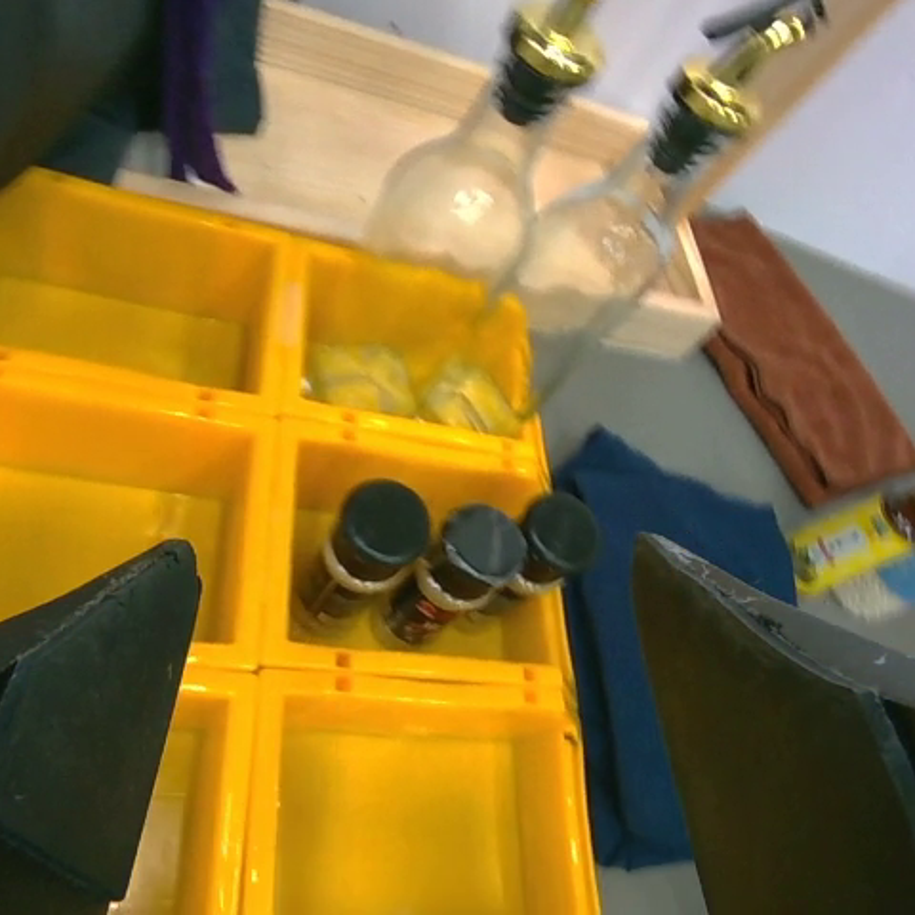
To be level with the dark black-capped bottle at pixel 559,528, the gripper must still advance 11.8 centimeters.
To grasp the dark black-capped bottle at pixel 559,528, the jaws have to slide right.
